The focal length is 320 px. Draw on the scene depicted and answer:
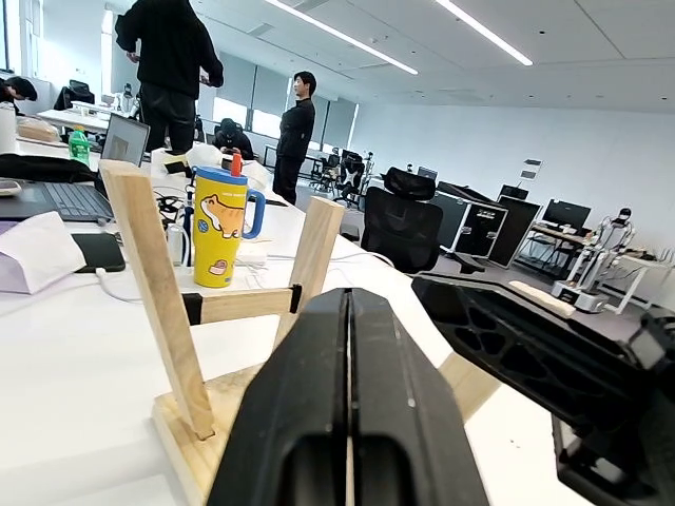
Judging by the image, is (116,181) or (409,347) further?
(116,181)

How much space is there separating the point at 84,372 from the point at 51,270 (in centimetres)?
23.4

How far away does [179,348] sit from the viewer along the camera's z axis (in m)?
0.235

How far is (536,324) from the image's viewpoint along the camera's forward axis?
112 millimetres

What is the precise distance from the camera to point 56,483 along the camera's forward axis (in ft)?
0.803

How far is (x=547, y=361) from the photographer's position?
10.6cm

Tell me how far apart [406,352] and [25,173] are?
1.303 metres

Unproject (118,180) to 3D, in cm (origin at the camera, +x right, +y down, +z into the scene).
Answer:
(-12.2, -5.2, 17.3)

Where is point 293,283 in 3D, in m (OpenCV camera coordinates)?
(-0.052, 0.007, 0.326)

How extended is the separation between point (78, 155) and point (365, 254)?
1073 millimetres

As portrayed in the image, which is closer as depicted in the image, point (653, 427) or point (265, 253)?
point (653, 427)

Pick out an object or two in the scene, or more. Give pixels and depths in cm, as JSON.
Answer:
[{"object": "yellow cup", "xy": [218, 227], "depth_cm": 55.6}]

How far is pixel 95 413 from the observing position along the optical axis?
310 millimetres

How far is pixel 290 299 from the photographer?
310 mm

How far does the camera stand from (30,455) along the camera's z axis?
25.8cm

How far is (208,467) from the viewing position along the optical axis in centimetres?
26.1

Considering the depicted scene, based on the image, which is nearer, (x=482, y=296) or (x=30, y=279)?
(x=482, y=296)
